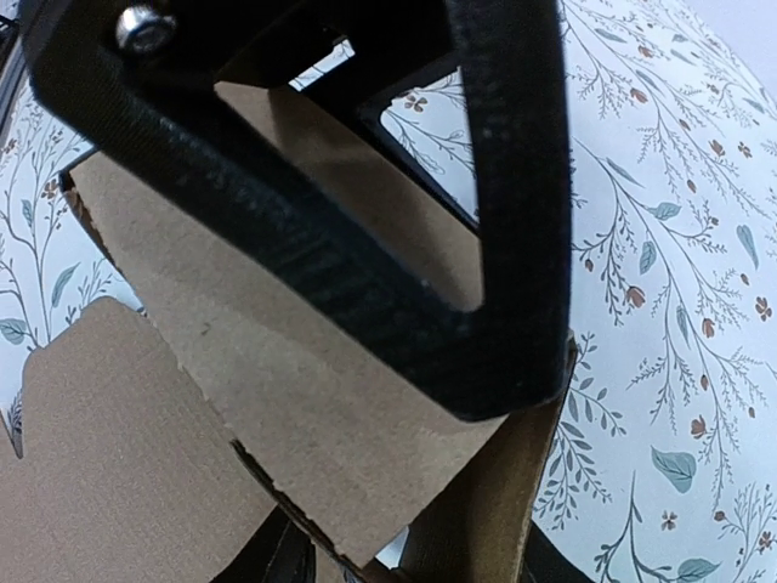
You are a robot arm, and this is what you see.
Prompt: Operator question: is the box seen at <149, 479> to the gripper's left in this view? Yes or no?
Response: yes

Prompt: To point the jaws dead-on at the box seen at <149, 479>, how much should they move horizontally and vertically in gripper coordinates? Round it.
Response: left by 11 cm and down by 5 cm

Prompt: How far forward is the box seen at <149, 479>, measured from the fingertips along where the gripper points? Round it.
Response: 4 cm

